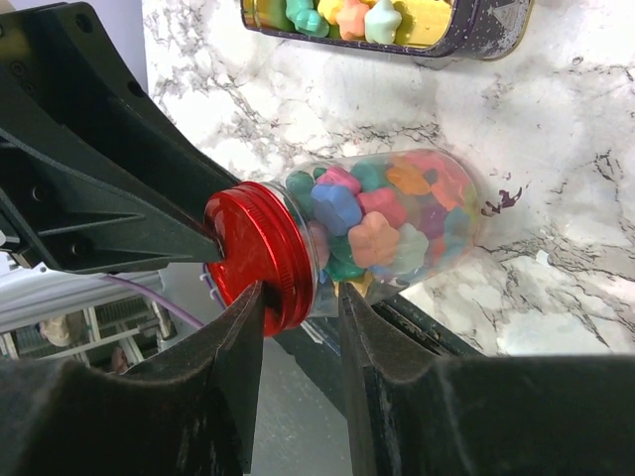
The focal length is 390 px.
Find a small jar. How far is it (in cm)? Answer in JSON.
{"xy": [378, 222], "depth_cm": 15.7}
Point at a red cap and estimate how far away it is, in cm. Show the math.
Pixel: (254, 227)
Edge pixels: (229, 189), (285, 329)
Apparent size = √((285 − 229)² + (329 − 189)²) = 151 px
Real size ≈ 5.7 cm
Depth = focal length × real size / apparent size = 390 × 5.7 / 151 = 14.7 cm
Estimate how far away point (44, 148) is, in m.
0.142
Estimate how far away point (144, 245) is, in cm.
17.2
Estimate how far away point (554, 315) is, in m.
0.194
